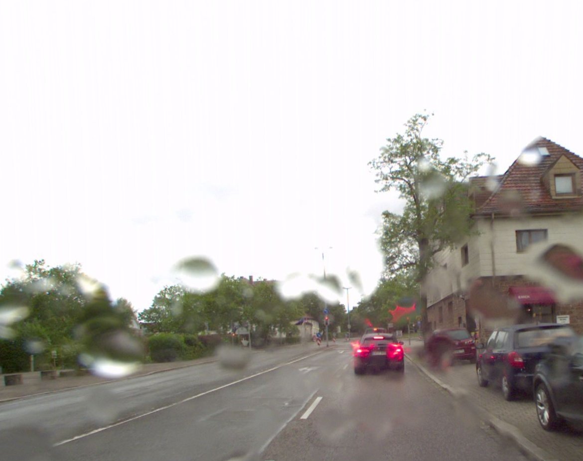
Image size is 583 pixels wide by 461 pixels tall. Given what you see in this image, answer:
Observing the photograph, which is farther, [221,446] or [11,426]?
[11,426]

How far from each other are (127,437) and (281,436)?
7.62 ft

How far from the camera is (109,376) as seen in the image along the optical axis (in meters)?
24.3

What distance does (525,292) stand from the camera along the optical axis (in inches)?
839

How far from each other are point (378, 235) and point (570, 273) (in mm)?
9657

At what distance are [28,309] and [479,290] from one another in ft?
167

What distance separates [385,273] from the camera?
26.6 meters

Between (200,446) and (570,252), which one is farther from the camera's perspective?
(570,252)

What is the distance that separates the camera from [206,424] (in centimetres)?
798

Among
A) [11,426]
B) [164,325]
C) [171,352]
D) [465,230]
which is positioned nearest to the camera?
[11,426]

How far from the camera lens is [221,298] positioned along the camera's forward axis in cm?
7416

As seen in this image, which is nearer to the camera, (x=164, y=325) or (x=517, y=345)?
(x=517, y=345)

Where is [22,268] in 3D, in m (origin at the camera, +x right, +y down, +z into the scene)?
(-36.36, 5.96, 73.96)

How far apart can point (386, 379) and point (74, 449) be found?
10.3 m

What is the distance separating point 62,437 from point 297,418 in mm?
3634

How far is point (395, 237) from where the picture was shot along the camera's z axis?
22.7m

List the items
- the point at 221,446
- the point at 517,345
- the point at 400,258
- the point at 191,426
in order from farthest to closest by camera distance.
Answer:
the point at 400,258 > the point at 517,345 > the point at 191,426 > the point at 221,446

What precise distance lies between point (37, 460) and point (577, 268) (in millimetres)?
22893

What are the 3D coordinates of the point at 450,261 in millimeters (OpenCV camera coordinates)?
(10046, 1828, 29412)

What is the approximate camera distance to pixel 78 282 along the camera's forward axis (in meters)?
75.8

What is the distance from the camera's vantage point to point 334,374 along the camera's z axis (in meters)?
17.3

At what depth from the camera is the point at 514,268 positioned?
21986 millimetres

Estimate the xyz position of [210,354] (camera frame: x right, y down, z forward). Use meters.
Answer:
(-6.95, 10.92, 43.26)
